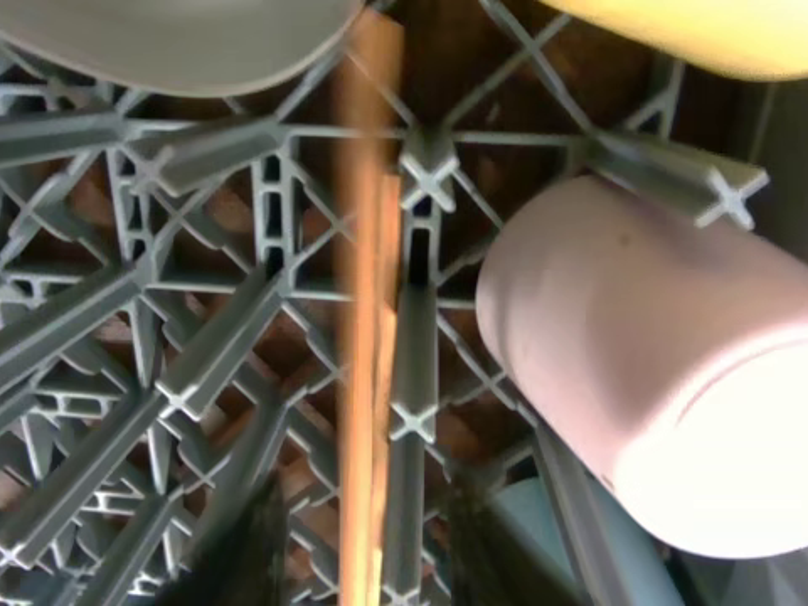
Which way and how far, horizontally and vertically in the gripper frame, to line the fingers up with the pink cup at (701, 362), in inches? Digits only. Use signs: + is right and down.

[2.2, -0.9]

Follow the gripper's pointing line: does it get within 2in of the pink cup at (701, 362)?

Nope

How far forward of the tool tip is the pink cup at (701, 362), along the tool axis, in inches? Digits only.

0.3

